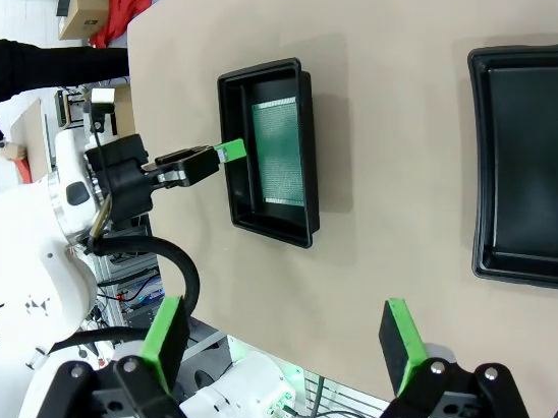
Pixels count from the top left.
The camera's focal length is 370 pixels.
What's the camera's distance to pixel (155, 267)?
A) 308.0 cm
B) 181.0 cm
B) 181.0 cm

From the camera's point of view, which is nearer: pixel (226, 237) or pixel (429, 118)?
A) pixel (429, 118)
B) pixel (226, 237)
A) pixel (429, 118)

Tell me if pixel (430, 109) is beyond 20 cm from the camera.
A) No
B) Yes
B) Yes

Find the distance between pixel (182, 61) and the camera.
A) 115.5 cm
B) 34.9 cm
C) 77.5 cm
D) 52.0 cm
D) 52.0 cm

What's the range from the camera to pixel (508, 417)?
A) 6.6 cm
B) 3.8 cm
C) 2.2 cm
A) 6.6 cm

